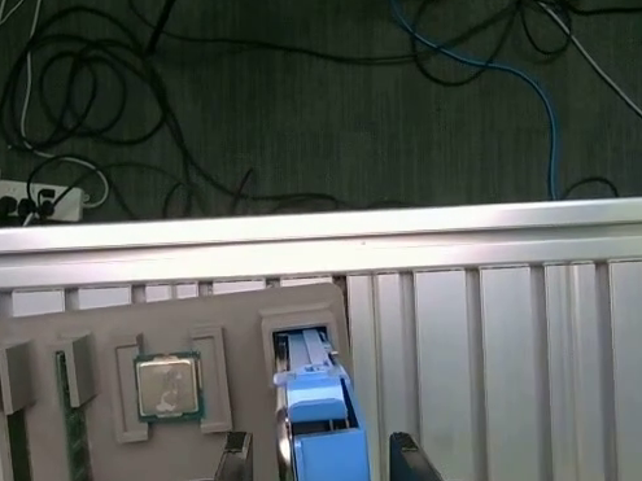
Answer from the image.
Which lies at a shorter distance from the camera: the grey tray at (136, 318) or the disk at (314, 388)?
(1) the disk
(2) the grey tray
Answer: 1
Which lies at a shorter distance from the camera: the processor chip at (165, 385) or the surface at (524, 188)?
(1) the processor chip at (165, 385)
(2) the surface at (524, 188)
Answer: 1
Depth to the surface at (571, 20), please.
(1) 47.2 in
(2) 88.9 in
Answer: 1
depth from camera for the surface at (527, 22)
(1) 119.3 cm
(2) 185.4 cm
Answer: 1
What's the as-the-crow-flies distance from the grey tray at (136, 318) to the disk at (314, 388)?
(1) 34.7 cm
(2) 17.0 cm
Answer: 2
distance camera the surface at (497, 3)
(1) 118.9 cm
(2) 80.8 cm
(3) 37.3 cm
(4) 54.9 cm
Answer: 1
